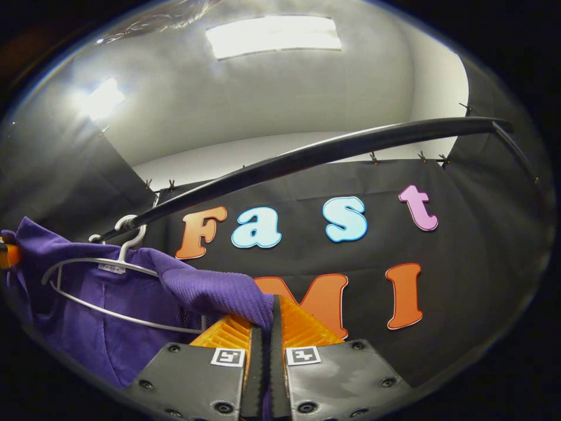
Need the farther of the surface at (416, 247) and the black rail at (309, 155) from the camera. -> the surface at (416, 247)
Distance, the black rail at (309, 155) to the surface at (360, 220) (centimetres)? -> 71.1 centimetres
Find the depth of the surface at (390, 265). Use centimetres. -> 61.5 centimetres
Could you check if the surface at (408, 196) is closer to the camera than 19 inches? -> nope
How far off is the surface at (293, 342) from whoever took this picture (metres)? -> 0.071 metres
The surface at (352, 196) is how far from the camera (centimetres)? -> 86.0 centimetres
